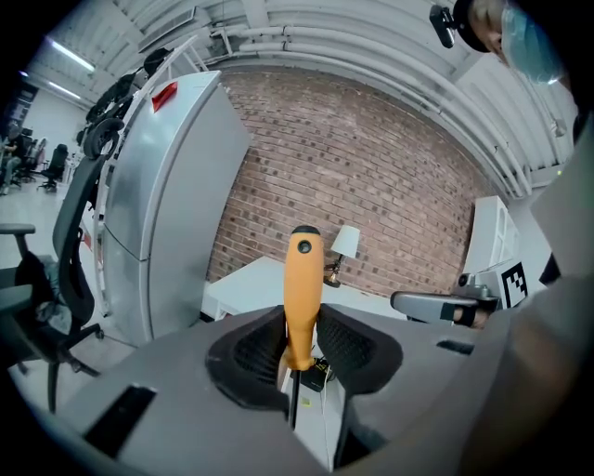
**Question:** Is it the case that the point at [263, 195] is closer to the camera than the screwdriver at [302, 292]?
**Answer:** no

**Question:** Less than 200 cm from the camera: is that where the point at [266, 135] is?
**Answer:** yes

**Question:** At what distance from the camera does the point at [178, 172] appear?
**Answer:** It's roughly 44.8 cm from the lens.

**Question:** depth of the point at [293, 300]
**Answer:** The camera is 8.5 cm from the point at [293, 300].

